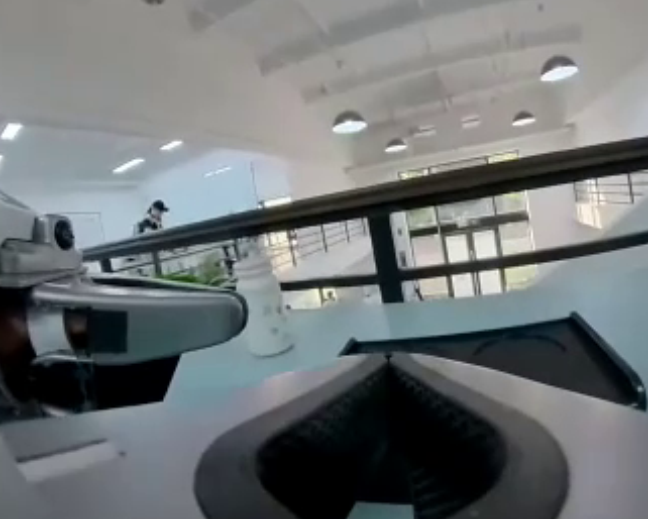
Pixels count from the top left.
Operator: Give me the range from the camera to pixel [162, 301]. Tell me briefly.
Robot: The camera is 0.14 metres from pixel [162, 301].
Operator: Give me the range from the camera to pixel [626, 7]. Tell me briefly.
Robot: The camera is 1.91 metres from pixel [626, 7].
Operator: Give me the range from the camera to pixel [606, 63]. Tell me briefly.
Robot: The camera is 2.92 metres from pixel [606, 63].
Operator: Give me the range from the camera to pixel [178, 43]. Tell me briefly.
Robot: The camera is 3.57 metres from pixel [178, 43].
